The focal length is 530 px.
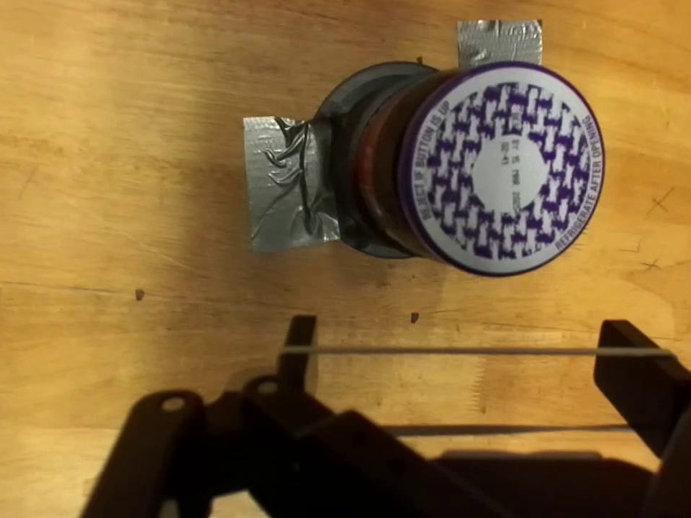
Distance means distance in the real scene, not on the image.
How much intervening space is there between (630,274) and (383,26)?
0.689ft

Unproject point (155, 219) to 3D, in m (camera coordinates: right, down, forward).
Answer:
(-0.098, -0.021, 0.276)

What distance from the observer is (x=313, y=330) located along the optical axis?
146 millimetres

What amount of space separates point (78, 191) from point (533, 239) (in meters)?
0.220

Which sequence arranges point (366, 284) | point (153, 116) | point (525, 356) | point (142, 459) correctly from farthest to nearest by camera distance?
point (525, 356) → point (366, 284) → point (153, 116) → point (142, 459)

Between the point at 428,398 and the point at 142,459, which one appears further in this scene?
the point at 428,398

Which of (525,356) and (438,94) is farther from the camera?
(525,356)

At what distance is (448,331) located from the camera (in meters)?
0.312

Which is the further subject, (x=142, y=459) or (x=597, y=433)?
(x=597, y=433)

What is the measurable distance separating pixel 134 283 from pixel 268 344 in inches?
3.05

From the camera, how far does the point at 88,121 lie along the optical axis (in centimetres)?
26.3

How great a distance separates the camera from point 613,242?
0.317 meters

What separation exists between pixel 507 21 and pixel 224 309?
0.217 m

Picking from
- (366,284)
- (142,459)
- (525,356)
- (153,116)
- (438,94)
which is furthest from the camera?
(525,356)

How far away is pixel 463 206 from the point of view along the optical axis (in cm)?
15.8

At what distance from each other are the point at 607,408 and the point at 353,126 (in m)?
0.252

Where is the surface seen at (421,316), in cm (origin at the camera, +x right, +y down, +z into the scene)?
(4.5, 3.4, 30.8)

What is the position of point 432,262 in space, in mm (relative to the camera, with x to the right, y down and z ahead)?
(50, 2, 302)

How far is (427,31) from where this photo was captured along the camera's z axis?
10.91 inches

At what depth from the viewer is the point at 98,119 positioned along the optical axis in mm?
263

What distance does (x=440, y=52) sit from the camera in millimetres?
280

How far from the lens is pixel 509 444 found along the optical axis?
0.335 m

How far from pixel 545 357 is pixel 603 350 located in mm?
183
